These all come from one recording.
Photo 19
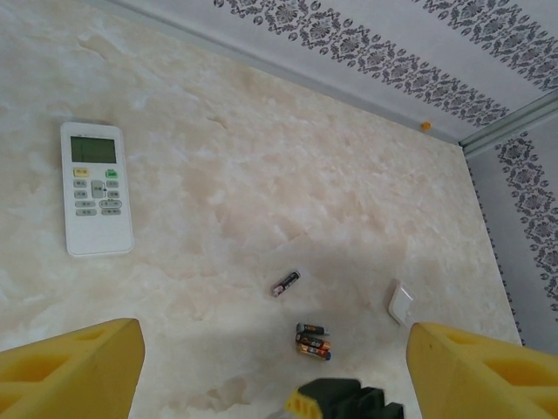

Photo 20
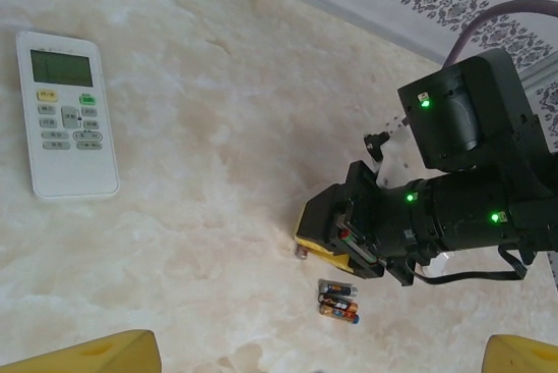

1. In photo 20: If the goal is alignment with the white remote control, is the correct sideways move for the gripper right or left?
left
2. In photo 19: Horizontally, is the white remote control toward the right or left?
left
